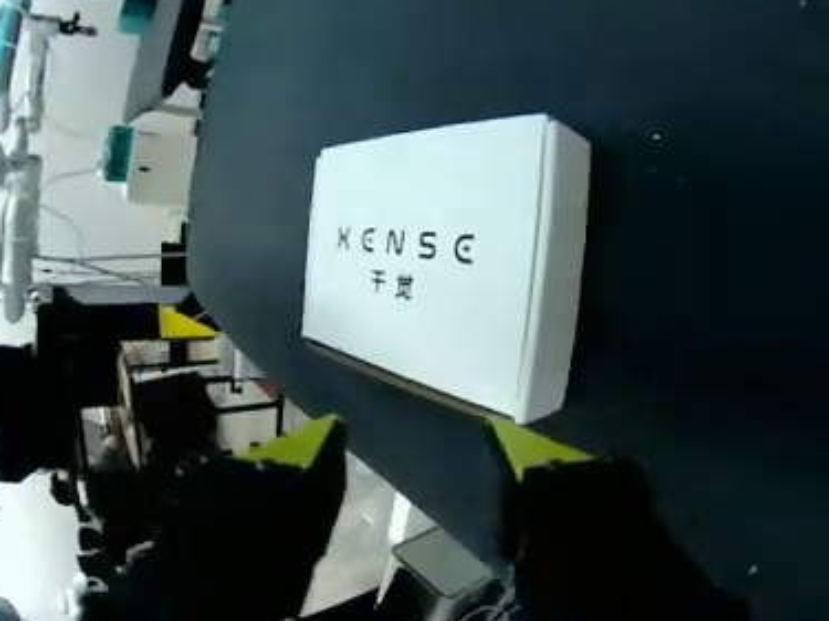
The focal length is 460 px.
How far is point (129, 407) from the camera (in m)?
1.50
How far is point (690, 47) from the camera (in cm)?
18.2
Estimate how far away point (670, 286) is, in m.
0.19
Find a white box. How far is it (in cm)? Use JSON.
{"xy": [445, 253], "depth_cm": 24.9}
